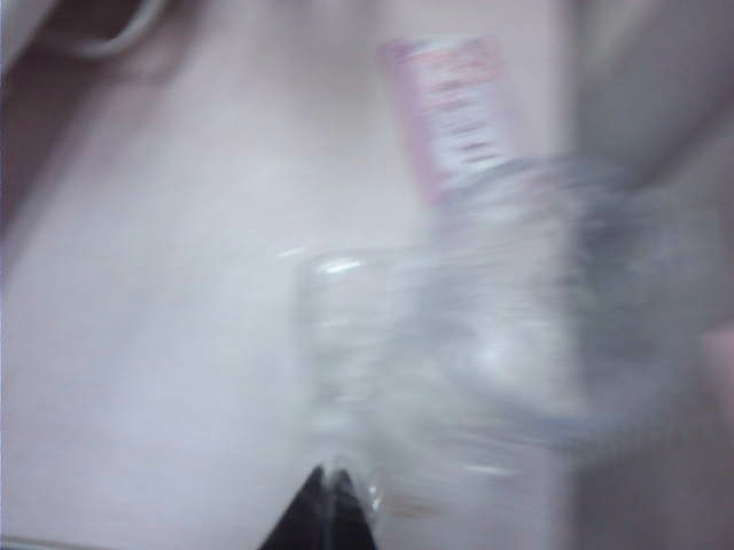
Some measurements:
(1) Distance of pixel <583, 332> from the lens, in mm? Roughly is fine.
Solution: 237 mm
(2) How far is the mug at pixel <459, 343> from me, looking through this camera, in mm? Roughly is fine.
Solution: 222 mm
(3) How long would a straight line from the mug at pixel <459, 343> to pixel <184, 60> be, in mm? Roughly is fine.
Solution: 202 mm
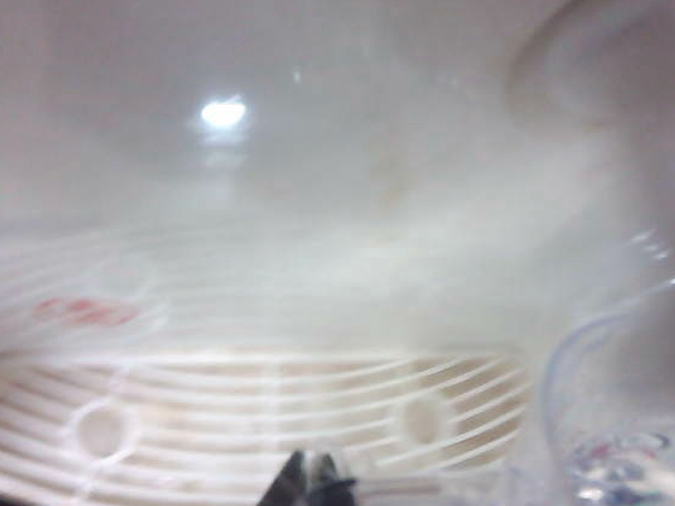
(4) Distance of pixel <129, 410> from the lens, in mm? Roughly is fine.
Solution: 210 mm
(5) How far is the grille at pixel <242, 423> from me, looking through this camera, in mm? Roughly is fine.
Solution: 213 mm
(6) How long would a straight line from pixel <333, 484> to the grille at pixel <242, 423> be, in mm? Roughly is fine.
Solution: 135 mm
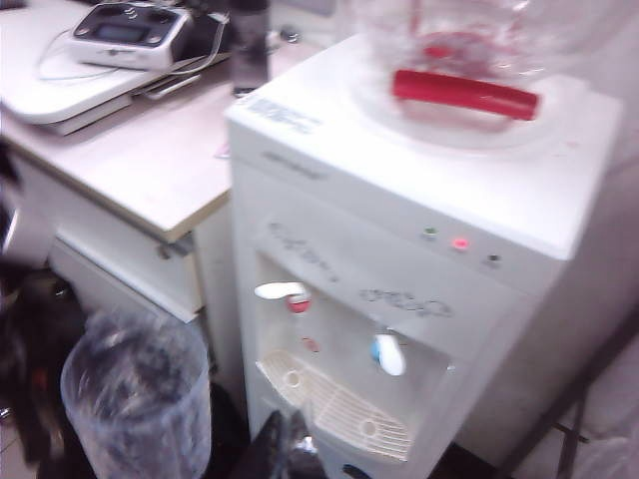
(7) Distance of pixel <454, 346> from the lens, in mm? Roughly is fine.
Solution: 395 mm
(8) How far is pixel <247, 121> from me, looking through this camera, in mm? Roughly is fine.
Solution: 388 mm
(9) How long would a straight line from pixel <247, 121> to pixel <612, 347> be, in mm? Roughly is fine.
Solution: 608 mm
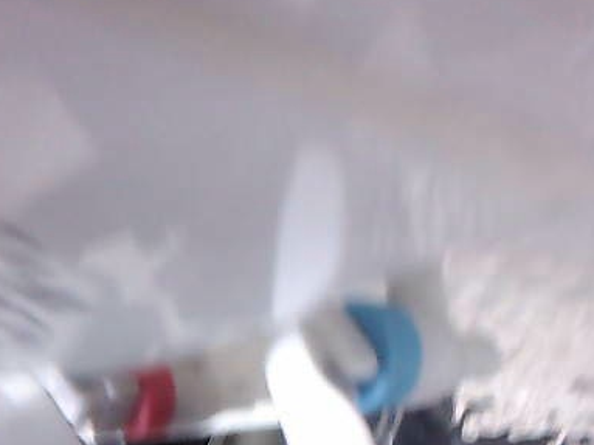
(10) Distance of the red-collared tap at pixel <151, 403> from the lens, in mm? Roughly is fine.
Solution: 218 mm
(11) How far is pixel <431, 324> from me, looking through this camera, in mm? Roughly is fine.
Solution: 153 mm
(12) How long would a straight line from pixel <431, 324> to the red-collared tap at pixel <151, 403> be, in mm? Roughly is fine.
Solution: 105 mm
